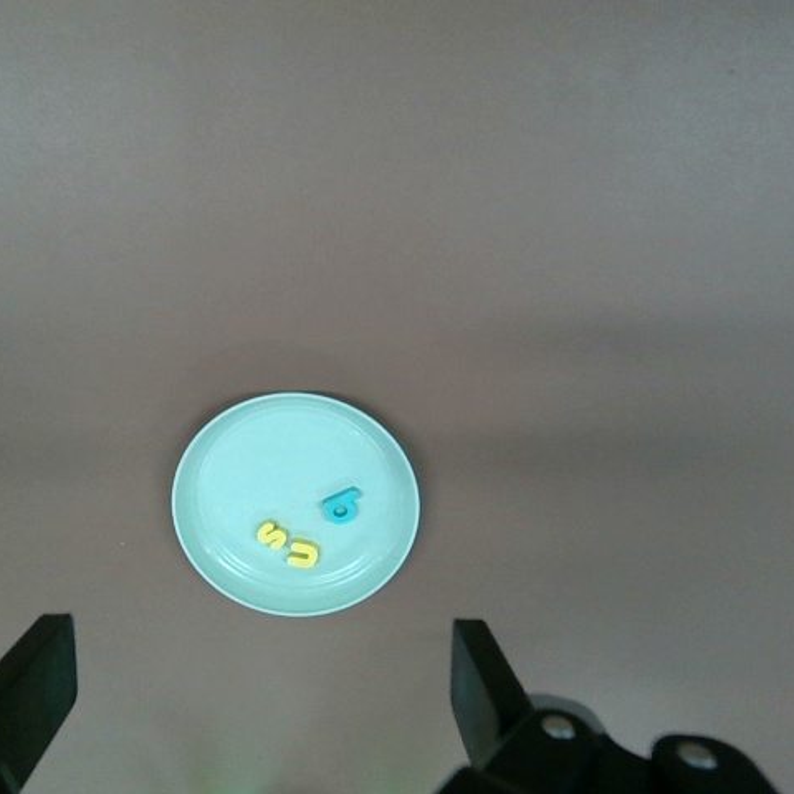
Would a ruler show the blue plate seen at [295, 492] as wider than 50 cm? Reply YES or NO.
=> NO
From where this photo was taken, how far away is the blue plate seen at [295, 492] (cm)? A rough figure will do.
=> 53
